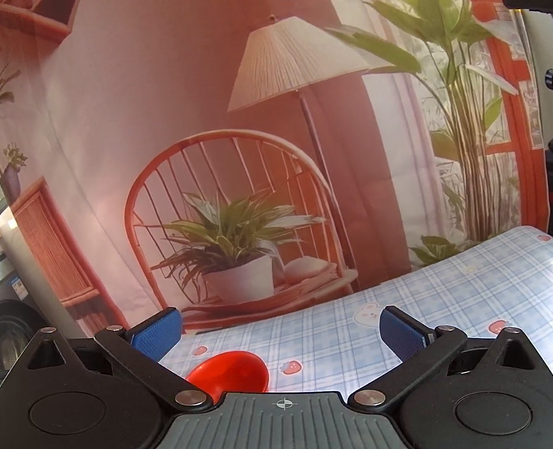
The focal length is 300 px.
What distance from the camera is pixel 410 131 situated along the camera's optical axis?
48.2 centimetres

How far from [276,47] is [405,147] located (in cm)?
28.0

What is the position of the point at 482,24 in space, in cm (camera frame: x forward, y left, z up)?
(38.6, -39.0, 39.0)

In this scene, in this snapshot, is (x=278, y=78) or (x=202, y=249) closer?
(x=278, y=78)

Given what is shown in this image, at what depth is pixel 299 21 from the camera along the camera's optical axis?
41.5 centimetres

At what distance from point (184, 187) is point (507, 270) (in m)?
0.551

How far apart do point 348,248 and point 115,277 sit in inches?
20.00

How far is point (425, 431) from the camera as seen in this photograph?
0.042 m

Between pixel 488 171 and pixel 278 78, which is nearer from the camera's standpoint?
pixel 278 78

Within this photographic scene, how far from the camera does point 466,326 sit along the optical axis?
1.002ft

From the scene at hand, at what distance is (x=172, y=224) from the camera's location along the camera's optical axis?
0.557m

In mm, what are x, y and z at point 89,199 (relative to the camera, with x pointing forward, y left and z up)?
(544, 387, 54)

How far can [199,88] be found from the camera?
46.4 cm

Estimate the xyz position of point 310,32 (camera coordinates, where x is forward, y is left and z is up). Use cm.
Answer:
(42.3, -5.3, 31.3)

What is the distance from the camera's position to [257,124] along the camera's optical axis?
48.6 cm

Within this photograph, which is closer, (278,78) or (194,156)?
(278,78)

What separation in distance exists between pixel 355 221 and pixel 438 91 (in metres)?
0.292

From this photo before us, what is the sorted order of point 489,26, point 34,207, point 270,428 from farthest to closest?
point 34,207, point 489,26, point 270,428

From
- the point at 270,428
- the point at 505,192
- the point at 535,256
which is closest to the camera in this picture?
the point at 270,428

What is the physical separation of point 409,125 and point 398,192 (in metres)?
0.127

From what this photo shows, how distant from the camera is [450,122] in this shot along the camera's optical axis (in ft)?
1.534

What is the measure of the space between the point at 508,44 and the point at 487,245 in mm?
415

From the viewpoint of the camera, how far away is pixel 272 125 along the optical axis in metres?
0.486
